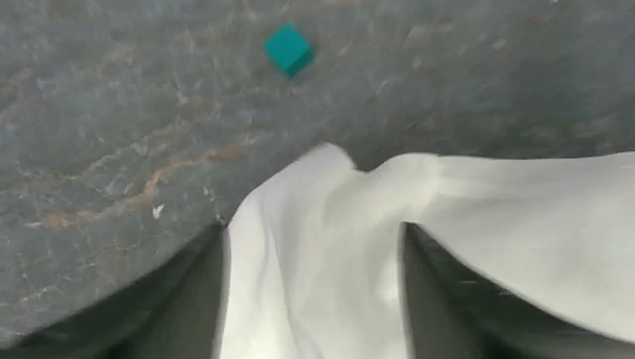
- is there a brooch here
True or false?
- False.
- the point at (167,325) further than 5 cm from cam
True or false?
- True.
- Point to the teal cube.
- (288,49)
